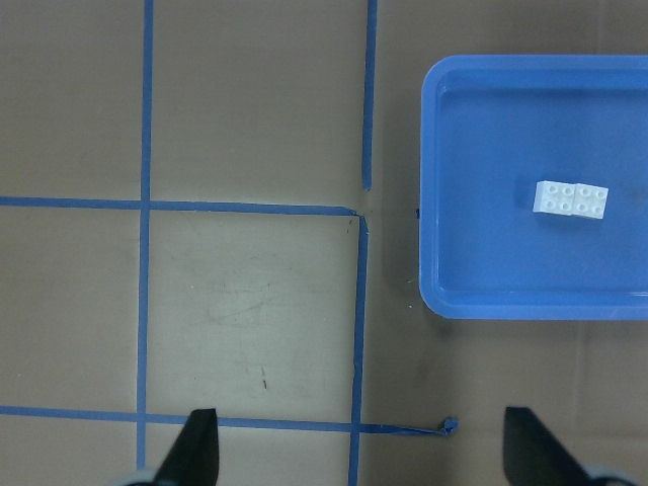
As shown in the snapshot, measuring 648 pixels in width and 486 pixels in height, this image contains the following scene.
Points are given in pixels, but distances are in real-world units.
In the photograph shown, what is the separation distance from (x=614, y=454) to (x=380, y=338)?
288mm

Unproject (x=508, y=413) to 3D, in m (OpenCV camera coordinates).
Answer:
(0.056, 0.052, 0.144)

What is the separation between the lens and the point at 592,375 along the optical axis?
0.512m

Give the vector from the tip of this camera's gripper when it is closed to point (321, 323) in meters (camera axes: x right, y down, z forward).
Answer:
(-0.018, 0.029, 0.359)

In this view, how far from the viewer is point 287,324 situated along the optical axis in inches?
20.49

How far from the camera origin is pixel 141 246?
0.521m

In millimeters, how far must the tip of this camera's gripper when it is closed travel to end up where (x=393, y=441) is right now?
403

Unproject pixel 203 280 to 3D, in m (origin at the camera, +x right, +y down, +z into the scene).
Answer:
(-0.137, 0.040, 0.521)

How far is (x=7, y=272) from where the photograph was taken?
20.75 inches

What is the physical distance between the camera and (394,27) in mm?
499

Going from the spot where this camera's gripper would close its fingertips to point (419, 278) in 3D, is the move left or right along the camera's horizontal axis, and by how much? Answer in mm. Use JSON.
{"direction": "right", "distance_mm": 83}

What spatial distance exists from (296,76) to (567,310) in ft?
1.227

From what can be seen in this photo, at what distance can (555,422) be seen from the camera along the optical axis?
516 millimetres

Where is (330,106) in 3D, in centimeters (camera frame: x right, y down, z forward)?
(0.4, -14.9, 50.6)

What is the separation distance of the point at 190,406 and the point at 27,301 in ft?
0.718

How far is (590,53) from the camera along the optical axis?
494 millimetres

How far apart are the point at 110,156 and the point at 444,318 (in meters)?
0.408

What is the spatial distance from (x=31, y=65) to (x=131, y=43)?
114 mm

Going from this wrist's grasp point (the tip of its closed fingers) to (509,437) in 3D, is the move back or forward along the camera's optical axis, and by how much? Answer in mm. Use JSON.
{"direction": "back", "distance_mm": 19}

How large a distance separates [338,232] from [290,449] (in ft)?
0.819

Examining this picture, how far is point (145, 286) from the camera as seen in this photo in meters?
0.523

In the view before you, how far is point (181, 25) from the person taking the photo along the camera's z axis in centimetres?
50.7
